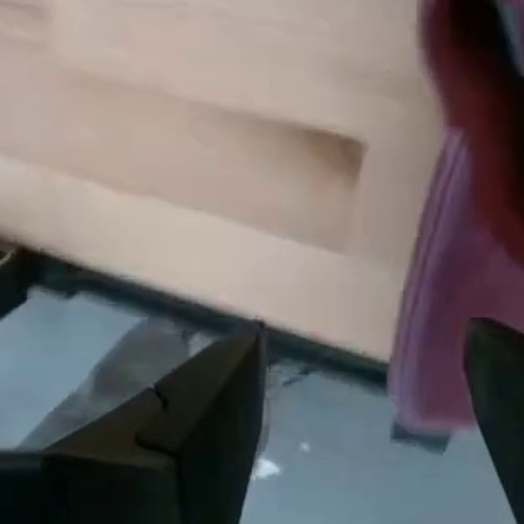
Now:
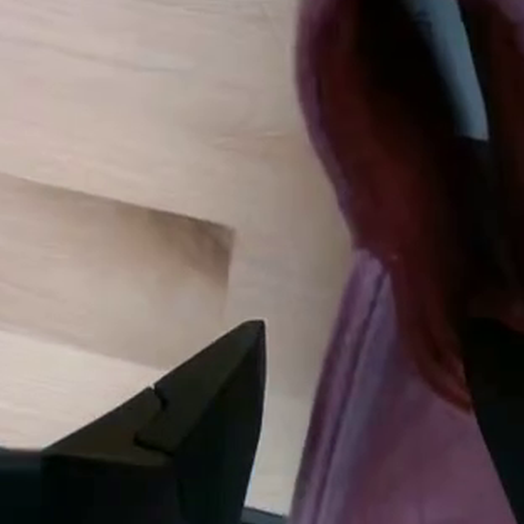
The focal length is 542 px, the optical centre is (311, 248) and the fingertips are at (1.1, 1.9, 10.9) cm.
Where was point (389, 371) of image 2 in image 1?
[461, 225]
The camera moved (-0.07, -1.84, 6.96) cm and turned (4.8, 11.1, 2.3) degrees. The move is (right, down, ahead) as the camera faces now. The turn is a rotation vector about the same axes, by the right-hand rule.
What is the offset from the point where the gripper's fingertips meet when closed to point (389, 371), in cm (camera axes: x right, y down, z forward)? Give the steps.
Same point in image 1: (461, 225)
Lens distortion: small
Corrected for the turn = (461, 225) rotated by (-4.8, -11.1, -2.3) degrees = (352, 267)
Disparity in y = 267 - 371 = -104 px
Pixels from centre = 267 - 248 = 19 px
Depth = (focal length * move down - pixels from centre * move ahead) / disparity = (542 * (-1.84) - 19 * 6.96) / (-104) = (-997.28 - 132.24) / (-104) = -1129.52 / (-104) = 10.9 cm
Right of the camera = (x - centre x) * depth / focal length = (389 - 311) * 10.9 / 542 = 1.6 cm
Down from the camera = (y - centre y) * depth / focal length = (371 - 248) * 10.9 / 542 = 2.5 cm
Offset = (right, down, depth) - fingertips = (1.6, 2.5, 10.9) - (1.1, 1.9, 10.9) = (0.5, 0.6, 0.0) cm
Would the fingertips close on that exact spot? yes
